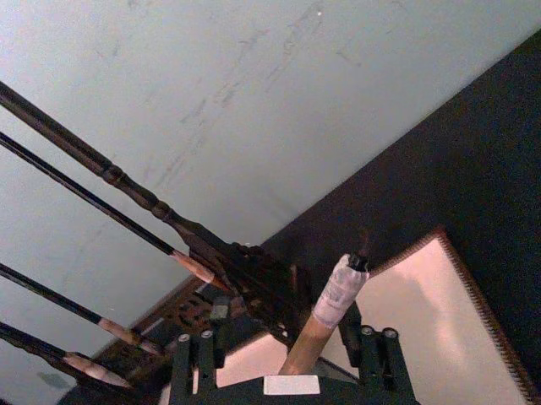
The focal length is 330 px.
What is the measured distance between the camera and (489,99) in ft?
0.964

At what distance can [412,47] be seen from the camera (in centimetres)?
31.8

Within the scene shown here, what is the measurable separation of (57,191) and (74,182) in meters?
0.262

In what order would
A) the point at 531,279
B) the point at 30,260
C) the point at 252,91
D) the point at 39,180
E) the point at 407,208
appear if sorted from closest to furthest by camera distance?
1. the point at 531,279
2. the point at 407,208
3. the point at 252,91
4. the point at 39,180
5. the point at 30,260

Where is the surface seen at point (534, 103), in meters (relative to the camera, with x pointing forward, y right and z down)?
(0.256, 0.207, -0.077)

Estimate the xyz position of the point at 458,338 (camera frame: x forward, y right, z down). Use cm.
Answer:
(19.2, 11.0, 7.9)

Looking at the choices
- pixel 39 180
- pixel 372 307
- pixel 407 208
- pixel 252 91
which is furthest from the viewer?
pixel 39 180

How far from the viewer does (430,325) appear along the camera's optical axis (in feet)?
0.686

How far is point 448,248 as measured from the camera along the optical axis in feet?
0.750

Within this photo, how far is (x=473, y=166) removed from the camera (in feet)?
0.870

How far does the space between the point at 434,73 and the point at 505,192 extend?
0.518 ft

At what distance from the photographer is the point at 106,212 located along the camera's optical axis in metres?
0.229

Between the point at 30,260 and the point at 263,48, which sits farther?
the point at 30,260

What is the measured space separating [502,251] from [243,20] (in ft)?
0.937

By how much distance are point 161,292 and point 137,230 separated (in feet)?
1.126

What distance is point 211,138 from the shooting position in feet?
1.260

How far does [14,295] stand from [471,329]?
67.9cm

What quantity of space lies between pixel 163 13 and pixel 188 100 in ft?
0.278

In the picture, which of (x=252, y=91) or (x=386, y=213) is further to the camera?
(x=252, y=91)

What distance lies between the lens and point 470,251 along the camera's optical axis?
22.4 cm

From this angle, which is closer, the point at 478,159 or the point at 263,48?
the point at 478,159

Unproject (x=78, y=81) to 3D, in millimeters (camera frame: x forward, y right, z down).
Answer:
(351, -202, -130)

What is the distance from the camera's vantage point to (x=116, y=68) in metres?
0.342
